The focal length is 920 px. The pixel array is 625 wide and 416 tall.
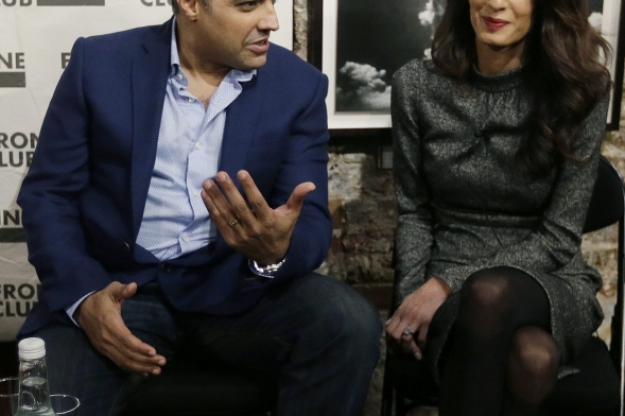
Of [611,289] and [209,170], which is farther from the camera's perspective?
[611,289]

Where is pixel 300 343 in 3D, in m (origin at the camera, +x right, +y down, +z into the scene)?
(-0.03, 0.32, 2.19)

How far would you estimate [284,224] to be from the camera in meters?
2.11

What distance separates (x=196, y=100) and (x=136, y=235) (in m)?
0.37

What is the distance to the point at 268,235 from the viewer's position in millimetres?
2117

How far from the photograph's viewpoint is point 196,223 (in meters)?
2.33

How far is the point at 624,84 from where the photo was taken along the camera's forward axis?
289 cm

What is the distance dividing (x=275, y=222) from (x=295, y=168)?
315 millimetres

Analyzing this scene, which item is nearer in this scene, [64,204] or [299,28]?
[64,204]

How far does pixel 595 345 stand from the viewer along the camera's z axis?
7.85 feet

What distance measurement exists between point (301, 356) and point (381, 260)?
2.69 ft

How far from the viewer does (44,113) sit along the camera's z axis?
8.80 ft

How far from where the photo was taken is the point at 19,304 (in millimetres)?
2771

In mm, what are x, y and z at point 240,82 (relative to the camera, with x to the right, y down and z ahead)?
(-183, -319, 2354)

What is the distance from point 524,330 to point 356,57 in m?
1.06

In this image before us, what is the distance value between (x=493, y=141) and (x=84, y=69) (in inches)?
41.0

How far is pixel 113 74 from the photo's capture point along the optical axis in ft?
7.54

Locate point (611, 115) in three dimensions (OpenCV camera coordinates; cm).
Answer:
(94, -29, 287)

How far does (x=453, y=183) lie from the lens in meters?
2.40

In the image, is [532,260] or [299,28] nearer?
[532,260]

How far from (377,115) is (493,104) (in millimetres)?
524
